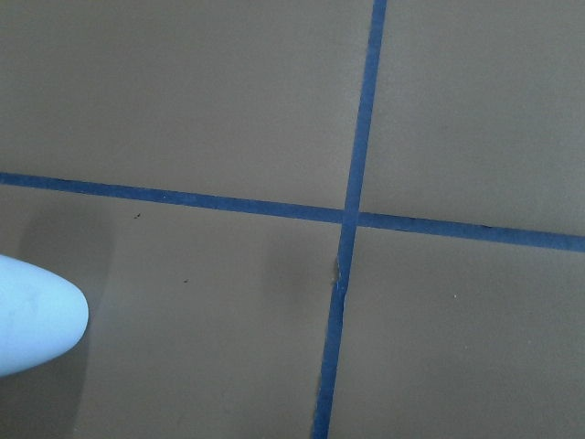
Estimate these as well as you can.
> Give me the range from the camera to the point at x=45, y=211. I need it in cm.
about 33.6 centimeters
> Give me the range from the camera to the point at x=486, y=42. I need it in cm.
about 30.9 centimeters
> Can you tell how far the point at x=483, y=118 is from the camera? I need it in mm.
about 296 millimeters
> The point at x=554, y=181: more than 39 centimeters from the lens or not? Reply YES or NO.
NO
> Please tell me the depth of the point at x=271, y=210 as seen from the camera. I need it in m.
about 0.305 meters
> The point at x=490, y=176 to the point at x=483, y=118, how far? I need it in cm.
about 4.3 centimeters
